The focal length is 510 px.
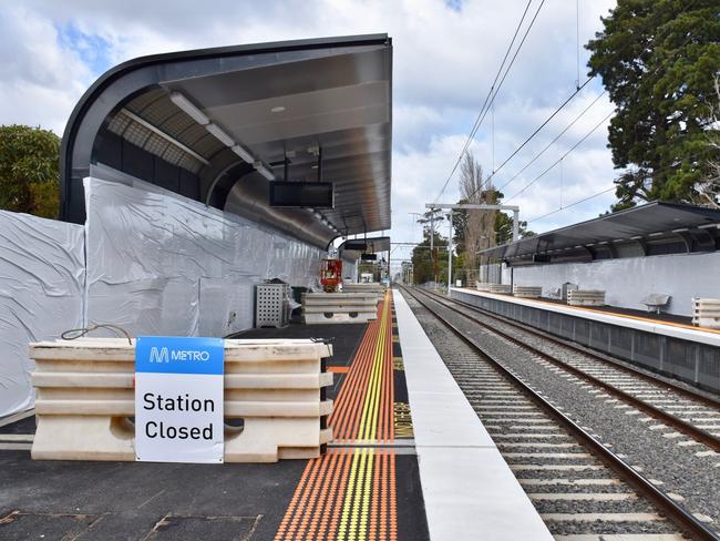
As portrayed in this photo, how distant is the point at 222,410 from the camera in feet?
14.0

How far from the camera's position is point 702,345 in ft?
31.2

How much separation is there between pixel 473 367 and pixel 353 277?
4891 centimetres

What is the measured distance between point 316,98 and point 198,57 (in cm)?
266

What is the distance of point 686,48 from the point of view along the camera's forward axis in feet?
82.7

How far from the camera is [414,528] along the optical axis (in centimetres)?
318

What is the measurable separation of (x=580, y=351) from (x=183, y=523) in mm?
12752

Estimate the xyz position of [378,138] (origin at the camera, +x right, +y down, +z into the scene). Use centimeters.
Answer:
(49, -353, 1368)

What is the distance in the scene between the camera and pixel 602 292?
2131cm

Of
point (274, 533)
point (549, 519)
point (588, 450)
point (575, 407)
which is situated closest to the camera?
point (274, 533)

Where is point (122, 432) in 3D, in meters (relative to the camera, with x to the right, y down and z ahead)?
(-2.09, 1.43, 4.52)

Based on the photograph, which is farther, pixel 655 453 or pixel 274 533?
pixel 655 453

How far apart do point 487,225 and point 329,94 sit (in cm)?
4917

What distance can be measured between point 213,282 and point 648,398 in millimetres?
8962

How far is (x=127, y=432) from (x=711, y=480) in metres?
5.38

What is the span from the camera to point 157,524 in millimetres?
3229

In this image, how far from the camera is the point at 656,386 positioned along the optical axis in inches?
375

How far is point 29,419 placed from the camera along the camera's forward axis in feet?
18.1

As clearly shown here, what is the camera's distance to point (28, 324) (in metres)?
5.68

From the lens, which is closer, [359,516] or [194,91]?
[359,516]

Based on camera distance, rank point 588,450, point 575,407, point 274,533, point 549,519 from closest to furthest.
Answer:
1. point 274,533
2. point 549,519
3. point 588,450
4. point 575,407

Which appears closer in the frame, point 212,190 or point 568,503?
point 568,503

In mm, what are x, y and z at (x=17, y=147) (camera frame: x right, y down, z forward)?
(-13061, -4663, 19547)
